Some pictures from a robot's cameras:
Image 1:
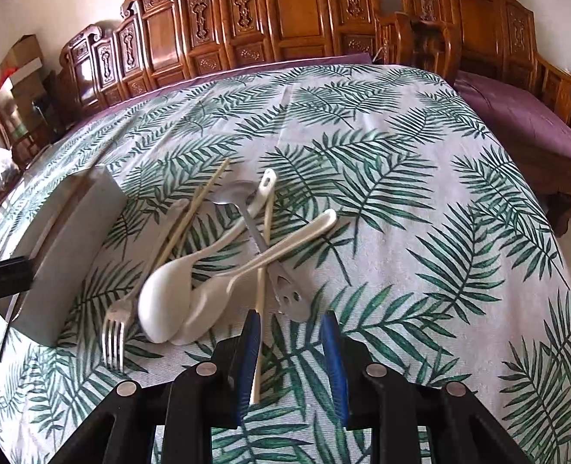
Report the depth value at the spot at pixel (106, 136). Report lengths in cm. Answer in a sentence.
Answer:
Relative to the camera, the spot at pixel (106, 136) sits at a depth of 50.0 centimetres.
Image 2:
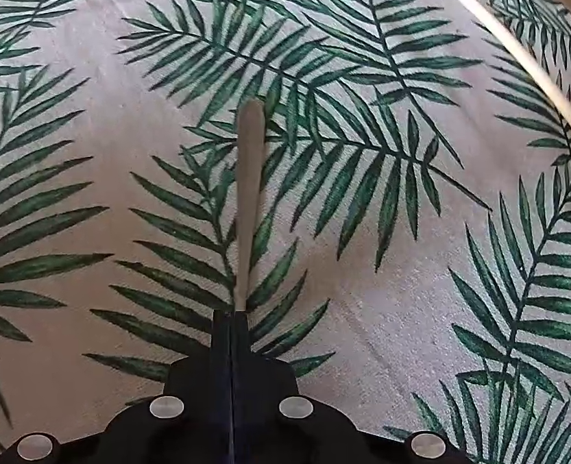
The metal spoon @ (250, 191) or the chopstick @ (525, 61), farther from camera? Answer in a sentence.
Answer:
Comparing how far the metal spoon @ (250, 191) and the chopstick @ (525, 61) are from the camera, the farther is the chopstick.
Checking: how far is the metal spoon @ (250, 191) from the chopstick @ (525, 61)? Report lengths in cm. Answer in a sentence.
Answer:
The direct distance between the metal spoon @ (250, 191) and the chopstick @ (525, 61) works out to 18.3 centimetres.
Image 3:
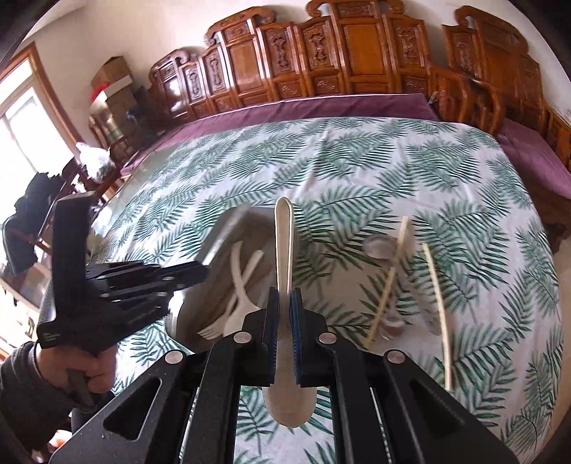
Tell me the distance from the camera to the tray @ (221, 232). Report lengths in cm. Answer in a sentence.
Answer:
From the viewpoint of this photo, the tray @ (221, 232) is 32.4 centimetres away.
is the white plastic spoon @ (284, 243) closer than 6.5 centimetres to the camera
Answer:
no
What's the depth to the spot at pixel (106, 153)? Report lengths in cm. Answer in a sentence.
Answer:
The picture puts the spot at pixel (106, 153) at a depth of 127.8 centimetres.
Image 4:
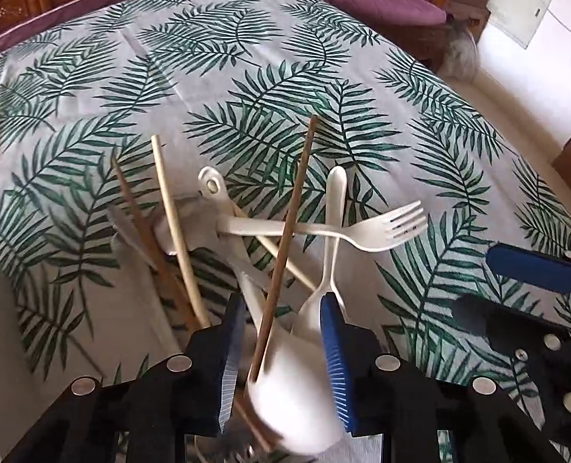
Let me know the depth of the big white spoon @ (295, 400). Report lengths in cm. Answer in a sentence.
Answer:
Measured from the camera, the big white spoon @ (295, 400) is 12.8 centimetres away.
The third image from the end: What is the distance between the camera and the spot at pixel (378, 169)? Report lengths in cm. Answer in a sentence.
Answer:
The depth of the spot at pixel (378, 169) is 16.5 centimetres.
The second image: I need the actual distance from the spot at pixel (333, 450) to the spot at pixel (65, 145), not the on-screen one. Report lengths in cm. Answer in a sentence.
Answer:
The Euclidean distance from the spot at pixel (333, 450) to the spot at pixel (65, 145) measures 14.8 centimetres.
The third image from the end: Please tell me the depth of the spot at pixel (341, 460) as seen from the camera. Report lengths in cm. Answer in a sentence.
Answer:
The estimated depth of the spot at pixel (341, 460) from the camera is 6.6 centimetres.
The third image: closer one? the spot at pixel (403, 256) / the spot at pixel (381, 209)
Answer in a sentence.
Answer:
Of the two, the spot at pixel (403, 256) and the spot at pixel (381, 209), the one nearest the camera is the spot at pixel (403, 256).
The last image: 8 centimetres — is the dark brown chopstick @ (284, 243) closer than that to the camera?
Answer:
no
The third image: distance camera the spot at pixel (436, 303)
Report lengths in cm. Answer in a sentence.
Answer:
The camera is separated from the spot at pixel (436, 303) by 21.0 centimetres.
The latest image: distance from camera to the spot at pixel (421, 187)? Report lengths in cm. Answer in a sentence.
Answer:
From the lens, the spot at pixel (421, 187) is about 23.4 centimetres away.
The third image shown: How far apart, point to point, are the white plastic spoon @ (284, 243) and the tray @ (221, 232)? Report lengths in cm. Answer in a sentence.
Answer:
As the crow flies, the white plastic spoon @ (284, 243) to the tray @ (221, 232) is 21.0 centimetres.
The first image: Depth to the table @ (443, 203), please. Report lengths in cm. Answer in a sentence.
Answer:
The table @ (443, 203) is at a depth of 20.5 centimetres.
